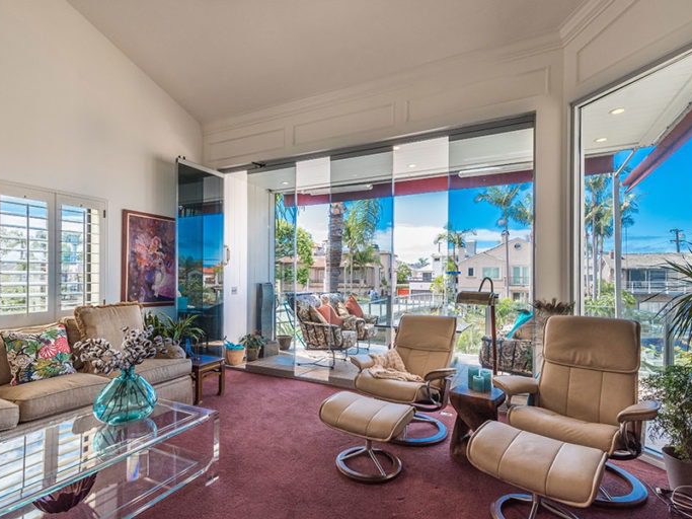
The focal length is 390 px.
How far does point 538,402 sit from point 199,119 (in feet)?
17.3

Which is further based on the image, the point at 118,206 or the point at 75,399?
the point at 118,206

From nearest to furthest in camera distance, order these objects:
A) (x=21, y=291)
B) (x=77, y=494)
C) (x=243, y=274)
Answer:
(x=77, y=494) < (x=21, y=291) < (x=243, y=274)

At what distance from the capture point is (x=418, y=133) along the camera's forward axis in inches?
163

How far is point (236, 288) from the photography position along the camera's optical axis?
5920 mm

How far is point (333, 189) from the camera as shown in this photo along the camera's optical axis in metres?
5.07

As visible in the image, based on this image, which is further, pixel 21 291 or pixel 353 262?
pixel 353 262

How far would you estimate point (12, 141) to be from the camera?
11.0ft

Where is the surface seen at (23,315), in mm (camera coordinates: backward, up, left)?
(-3425, -509, 2918)

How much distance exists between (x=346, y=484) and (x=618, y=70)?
360cm

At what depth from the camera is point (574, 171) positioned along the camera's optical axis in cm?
348

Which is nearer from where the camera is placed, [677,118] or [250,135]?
[677,118]

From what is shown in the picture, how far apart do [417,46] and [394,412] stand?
3345mm

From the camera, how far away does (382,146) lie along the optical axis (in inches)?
175

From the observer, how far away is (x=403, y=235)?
5.55 meters

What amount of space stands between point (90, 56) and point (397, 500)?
4.99 m

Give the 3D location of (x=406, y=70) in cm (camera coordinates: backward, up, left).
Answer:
(-414, 200, -64)

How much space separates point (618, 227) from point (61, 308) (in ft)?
16.9

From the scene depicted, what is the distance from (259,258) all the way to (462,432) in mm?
4270

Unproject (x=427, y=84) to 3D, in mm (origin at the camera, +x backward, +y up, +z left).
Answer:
(-4083, 1818, -839)

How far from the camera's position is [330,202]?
5.09 metres

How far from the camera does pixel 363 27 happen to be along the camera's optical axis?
3703 mm

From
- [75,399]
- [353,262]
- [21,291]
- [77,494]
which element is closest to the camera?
[77,494]
